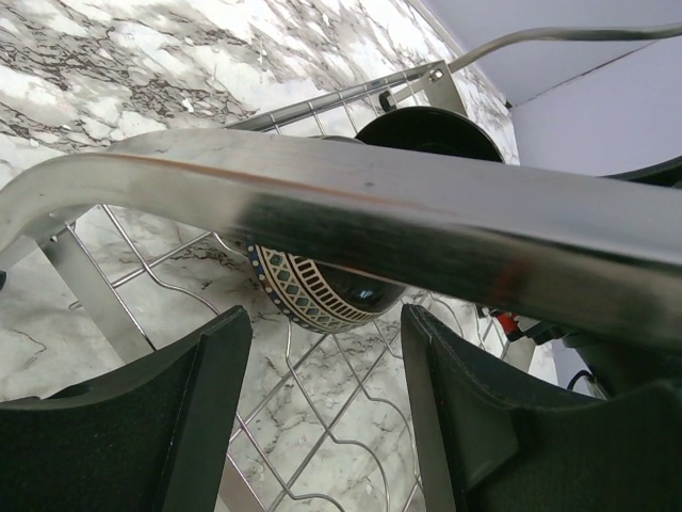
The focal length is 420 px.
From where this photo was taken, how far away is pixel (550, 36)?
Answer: 31.6 centimetres
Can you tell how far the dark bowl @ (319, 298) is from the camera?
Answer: 18.9 centimetres
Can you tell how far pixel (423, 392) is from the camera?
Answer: 10.8 centimetres
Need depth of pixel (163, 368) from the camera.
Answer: 8.7 centimetres
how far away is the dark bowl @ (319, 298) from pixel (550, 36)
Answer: 28.2 centimetres
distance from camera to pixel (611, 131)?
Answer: 71.4 centimetres
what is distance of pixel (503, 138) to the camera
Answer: 72.8 centimetres
